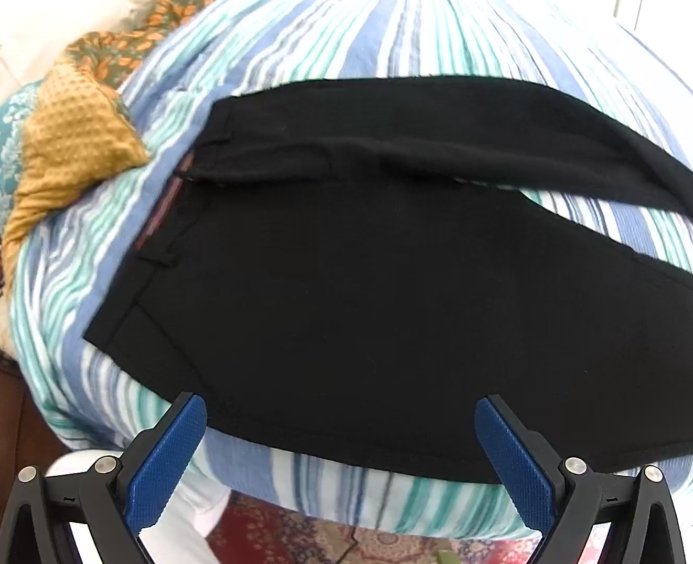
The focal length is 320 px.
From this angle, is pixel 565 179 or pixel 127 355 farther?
pixel 565 179

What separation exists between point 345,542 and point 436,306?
58.3cm

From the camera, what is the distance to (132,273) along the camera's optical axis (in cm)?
24.6

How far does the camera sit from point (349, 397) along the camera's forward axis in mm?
176

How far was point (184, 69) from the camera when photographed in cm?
45.8

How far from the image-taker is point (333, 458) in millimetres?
159

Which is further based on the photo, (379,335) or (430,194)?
(430,194)

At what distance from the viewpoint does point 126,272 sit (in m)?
0.247

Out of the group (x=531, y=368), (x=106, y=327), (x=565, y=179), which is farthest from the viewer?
(x=565, y=179)

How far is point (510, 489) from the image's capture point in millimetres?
72

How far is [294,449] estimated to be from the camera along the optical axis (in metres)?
0.164

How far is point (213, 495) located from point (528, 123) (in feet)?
1.746

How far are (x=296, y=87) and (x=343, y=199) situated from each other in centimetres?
21.9

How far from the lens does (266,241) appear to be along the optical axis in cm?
24.3

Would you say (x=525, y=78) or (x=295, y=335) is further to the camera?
(x=525, y=78)

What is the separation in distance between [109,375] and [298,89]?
1.239ft

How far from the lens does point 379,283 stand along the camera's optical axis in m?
0.213

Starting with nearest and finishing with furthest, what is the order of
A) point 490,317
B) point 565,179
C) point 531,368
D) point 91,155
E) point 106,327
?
point 531,368, point 490,317, point 106,327, point 565,179, point 91,155

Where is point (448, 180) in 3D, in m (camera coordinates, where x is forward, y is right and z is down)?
(0.256, 0.086, -0.086)

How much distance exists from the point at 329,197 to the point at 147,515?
241 millimetres

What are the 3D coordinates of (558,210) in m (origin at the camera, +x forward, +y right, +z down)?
(0.243, 0.192, -0.067)

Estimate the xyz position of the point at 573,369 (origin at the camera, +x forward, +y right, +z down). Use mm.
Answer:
(165, 146, 53)

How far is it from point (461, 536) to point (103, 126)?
0.573 m
